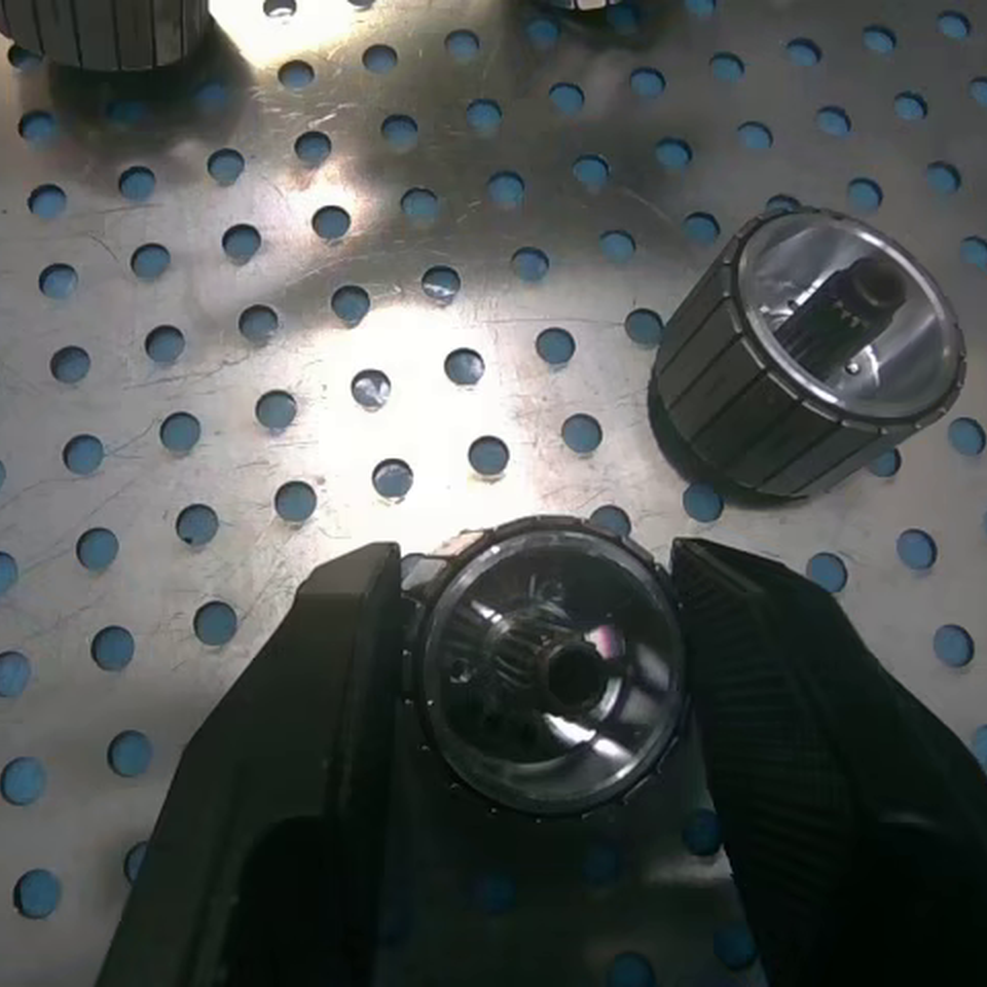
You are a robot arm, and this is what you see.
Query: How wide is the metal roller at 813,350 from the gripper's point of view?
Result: Just about 33 mm.
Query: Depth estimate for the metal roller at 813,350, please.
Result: About 105 mm.
